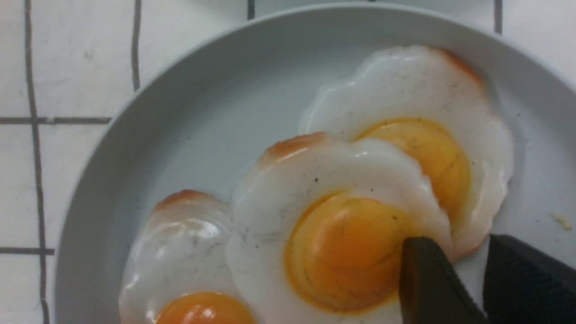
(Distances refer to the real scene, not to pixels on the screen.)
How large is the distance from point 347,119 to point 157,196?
2.85 inches

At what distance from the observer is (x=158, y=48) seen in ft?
0.473

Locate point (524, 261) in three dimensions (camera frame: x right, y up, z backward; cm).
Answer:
(5.7, -2.3, -10.3)

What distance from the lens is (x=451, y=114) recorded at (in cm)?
13.0

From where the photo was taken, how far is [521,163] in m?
0.136

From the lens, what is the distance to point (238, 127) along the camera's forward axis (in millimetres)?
142

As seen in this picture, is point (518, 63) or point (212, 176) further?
point (212, 176)

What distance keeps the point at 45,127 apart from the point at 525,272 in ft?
0.528

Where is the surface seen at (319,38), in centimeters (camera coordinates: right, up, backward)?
(0.7, 4.2, -13.0)

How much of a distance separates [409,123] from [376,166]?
1.9cm

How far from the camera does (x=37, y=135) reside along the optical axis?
15.0 centimetres

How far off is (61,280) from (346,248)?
9.4 cm

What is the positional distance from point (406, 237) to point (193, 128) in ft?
0.260

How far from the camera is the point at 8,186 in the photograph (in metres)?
0.152

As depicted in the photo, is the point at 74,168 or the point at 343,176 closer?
the point at 343,176

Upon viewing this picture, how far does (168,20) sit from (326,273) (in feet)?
0.332

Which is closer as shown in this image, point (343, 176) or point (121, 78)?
point (343, 176)

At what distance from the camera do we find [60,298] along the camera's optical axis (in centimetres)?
13.6

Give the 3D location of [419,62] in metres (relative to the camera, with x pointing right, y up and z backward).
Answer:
(0.038, 0.033, -0.127)

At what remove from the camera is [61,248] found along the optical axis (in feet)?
0.433

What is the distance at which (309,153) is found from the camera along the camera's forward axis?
0.121 metres
